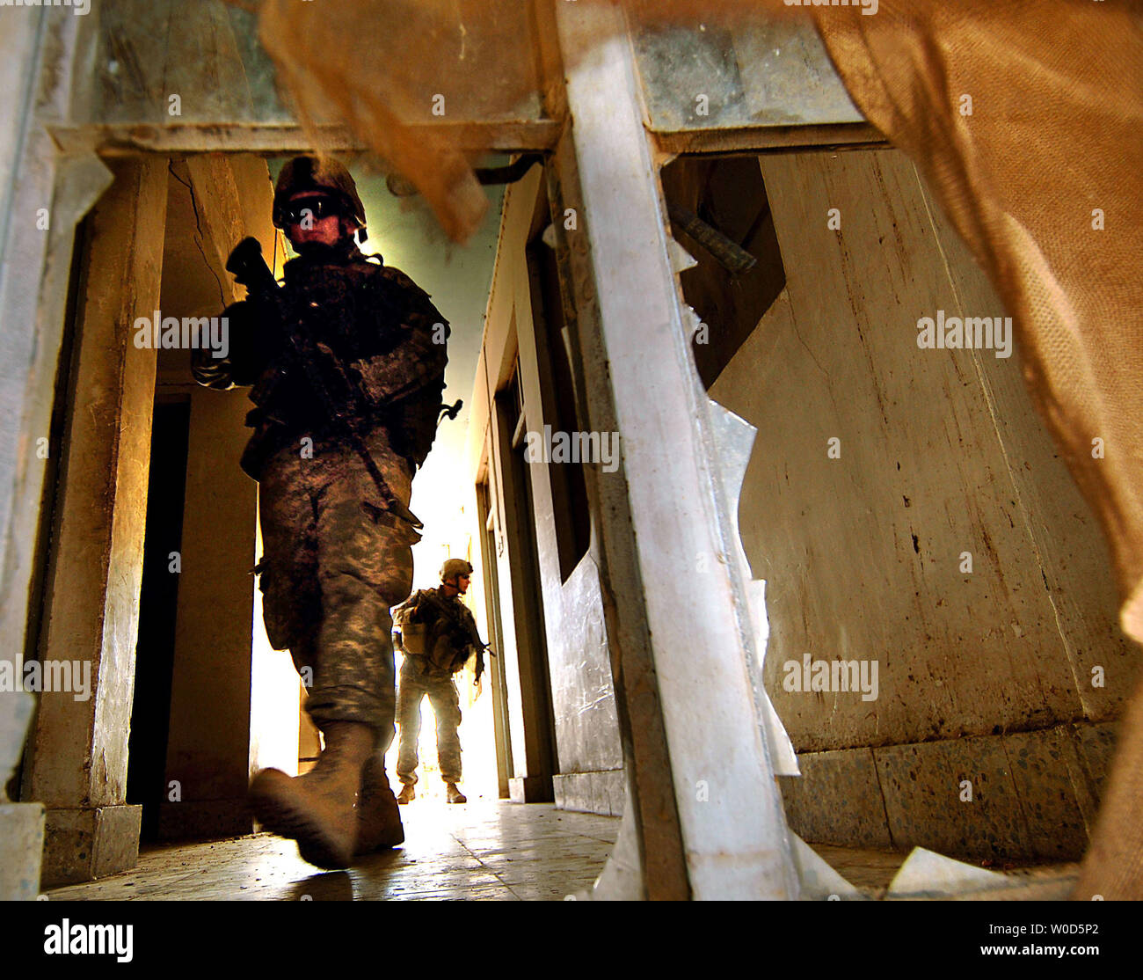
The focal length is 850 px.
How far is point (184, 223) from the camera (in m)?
3.347
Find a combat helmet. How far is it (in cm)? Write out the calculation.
Location: (316, 182)
Edge pixels: (278, 179), (360, 198)
Span in the image = √((360 − 278)² + (198 − 179)²) = 84 px
True span ≈ 22.6 cm
Depth = focal length × true span ÷ span in the image = 850 × 22.6 ÷ 84 = 228.7 cm
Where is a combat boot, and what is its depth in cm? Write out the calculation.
Location: (319, 797)
Edge pixels: (297, 849), (359, 723)
Span in the image = √((359 − 297)² + (849 − 723)²) = 140 px
True span ≈ 26.8 cm
Depth = focal length × true span ÷ span in the image = 850 × 26.8 ÷ 140 = 162.7 cm
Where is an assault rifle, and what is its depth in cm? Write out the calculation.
Location: (316, 369)
Edge pixels: (238, 245), (416, 529)
Span in the image = √((416 − 238)² + (529 − 245)²) = 335 px
True span ≈ 83.3 cm
Depth = focal length × true span ÷ span in the image = 850 × 83.3 ÷ 335 = 211.4 cm
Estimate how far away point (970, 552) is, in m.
1.634
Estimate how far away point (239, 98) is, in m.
1.308
